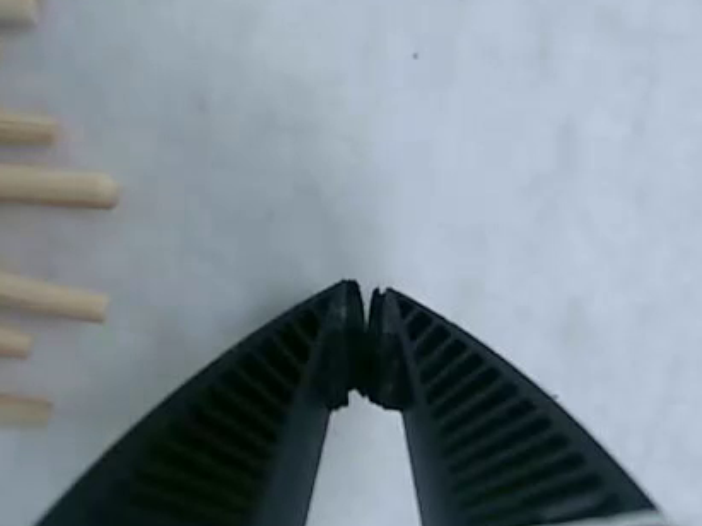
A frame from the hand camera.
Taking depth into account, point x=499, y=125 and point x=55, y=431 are 96mm apart.
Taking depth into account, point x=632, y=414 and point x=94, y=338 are 104mm apart.
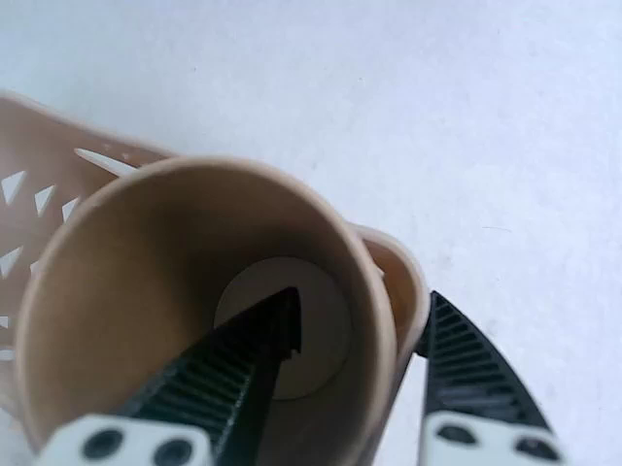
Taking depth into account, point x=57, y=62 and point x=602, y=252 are 359mm apart.
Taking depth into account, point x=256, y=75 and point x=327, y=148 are 68mm apart.
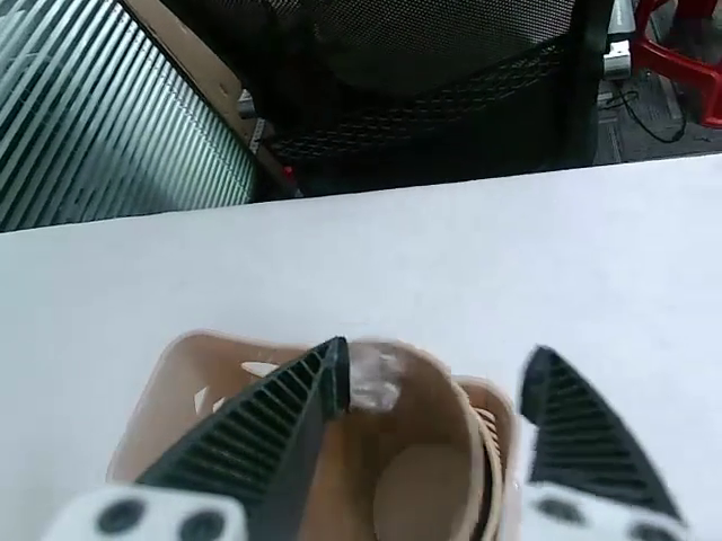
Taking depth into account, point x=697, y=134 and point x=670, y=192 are 1018mm apart.
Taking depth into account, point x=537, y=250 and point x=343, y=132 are 375mm apart.
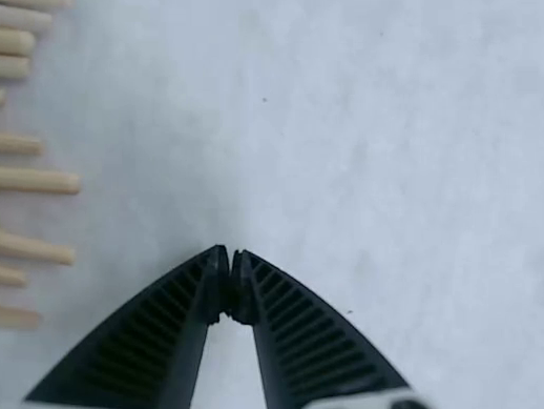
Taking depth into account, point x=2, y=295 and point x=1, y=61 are 62mm apart.
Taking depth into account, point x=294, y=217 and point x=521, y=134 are 79mm apart.
